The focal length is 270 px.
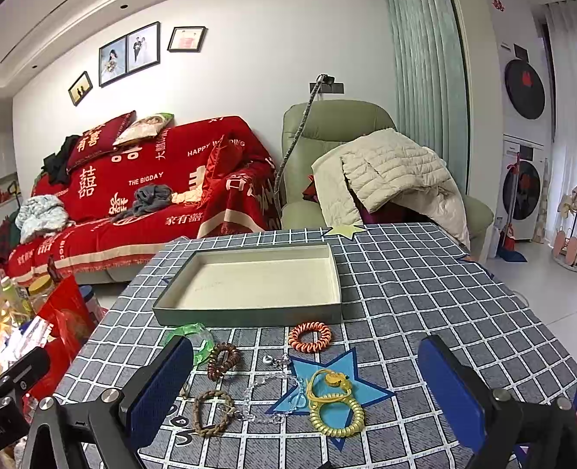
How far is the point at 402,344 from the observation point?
301 mm

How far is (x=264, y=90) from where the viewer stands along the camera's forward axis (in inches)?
72.02

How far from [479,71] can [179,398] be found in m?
1.79

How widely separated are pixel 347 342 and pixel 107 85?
107.71 inches

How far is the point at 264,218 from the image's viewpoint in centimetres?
119.5

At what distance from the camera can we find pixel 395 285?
16.86 inches

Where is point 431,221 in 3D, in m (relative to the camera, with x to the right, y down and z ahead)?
(0.517, -0.057, 0.870)

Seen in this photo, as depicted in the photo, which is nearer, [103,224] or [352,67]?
[103,224]

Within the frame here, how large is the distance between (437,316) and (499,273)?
1.53 m

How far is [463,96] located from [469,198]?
60.8cm

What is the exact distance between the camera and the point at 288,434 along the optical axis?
8.10 inches

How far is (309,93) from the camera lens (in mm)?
1833

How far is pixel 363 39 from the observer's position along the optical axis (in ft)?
5.39

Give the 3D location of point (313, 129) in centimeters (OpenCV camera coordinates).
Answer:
(13.6, -62.2, 148.0)

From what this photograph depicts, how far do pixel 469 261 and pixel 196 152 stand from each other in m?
1.74

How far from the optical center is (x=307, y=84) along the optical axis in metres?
1.81

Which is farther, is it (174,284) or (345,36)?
(345,36)

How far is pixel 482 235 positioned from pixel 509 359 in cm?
103.7

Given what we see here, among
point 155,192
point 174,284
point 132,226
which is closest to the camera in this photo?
point 174,284

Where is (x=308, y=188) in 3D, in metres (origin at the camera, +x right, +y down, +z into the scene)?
(0.095, -0.224, 1.269)

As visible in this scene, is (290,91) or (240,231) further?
(290,91)

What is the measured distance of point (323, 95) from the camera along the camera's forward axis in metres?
1.83

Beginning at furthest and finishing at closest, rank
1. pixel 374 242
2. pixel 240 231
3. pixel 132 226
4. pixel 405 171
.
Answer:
1. pixel 132 226
2. pixel 240 231
3. pixel 405 171
4. pixel 374 242
